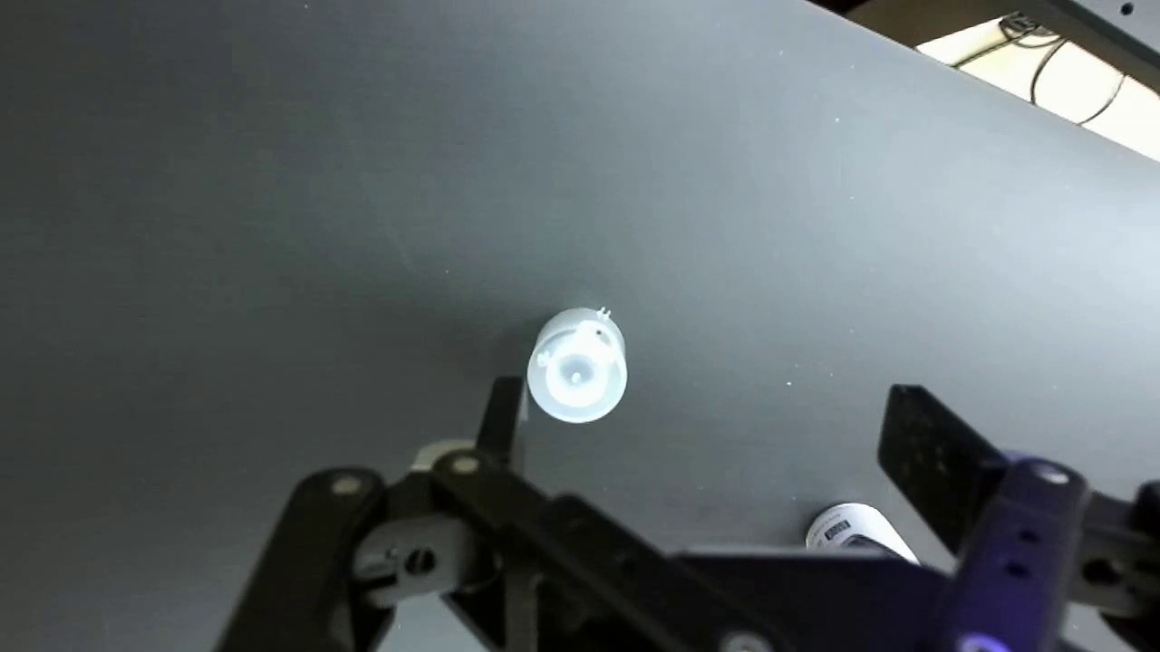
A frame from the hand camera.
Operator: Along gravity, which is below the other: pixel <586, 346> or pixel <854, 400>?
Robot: Pixel <854, 400>.
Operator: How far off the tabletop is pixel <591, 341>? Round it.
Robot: Approximately 0.05m.
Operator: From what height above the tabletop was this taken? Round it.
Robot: Approximately 0.43m.
